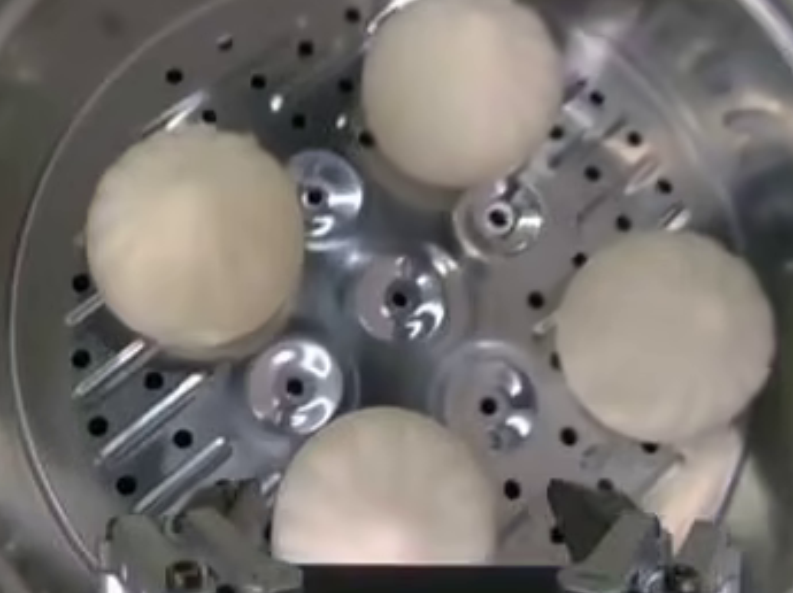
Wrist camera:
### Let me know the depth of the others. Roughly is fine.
about 25 centimeters

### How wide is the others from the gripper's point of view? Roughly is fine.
about 7 centimeters

